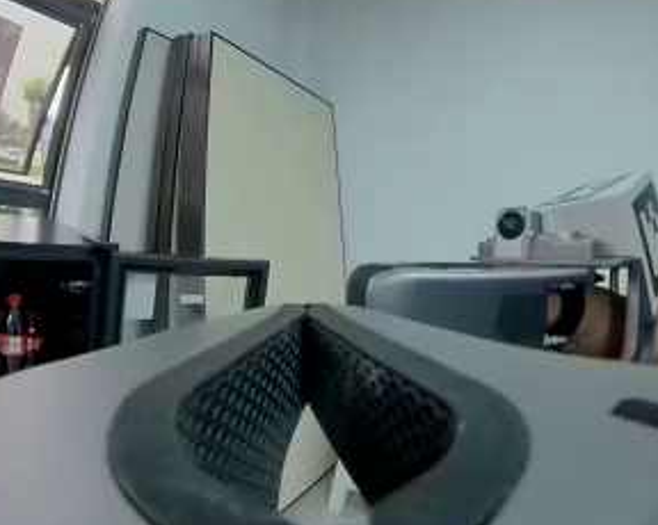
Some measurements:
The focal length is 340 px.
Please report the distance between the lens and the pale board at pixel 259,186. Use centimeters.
121.5 cm
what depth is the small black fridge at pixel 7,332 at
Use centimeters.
68.8 cm
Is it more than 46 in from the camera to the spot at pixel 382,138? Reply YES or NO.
YES
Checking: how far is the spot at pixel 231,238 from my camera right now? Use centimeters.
110.3 cm
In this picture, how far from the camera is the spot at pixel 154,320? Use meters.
0.776 m
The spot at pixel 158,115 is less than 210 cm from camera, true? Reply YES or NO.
YES
